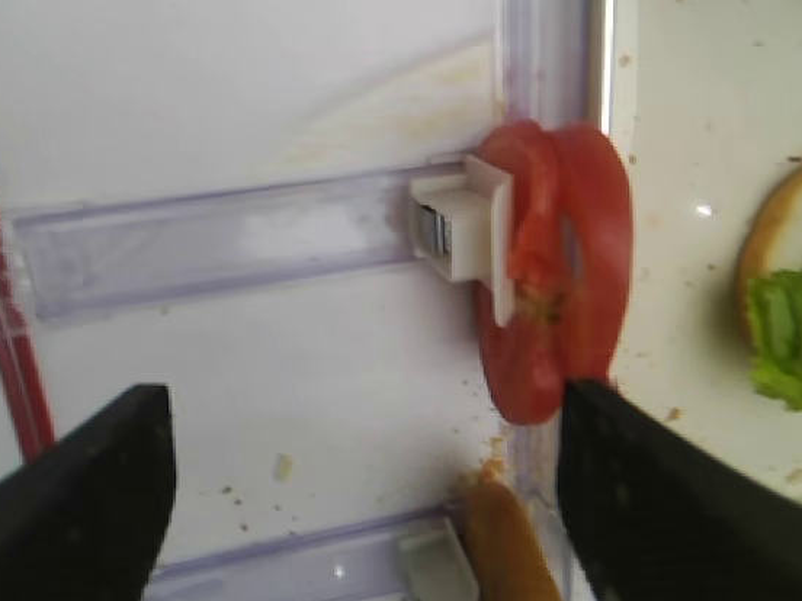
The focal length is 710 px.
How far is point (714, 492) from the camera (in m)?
0.08
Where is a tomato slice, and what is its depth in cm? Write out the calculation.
Position in the image: (560, 337)
Edge pixels: (550, 416), (556, 130)
Size in pixels = sqrt((556 - 550)^2 + (416 - 130)^2) = 286 px
Physical size ≈ 8.0 cm
Depth = focal length * physical size / size in pixels = 710 * 8.0 / 286 = 19.9 cm
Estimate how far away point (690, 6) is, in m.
0.23
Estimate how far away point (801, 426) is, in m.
0.29
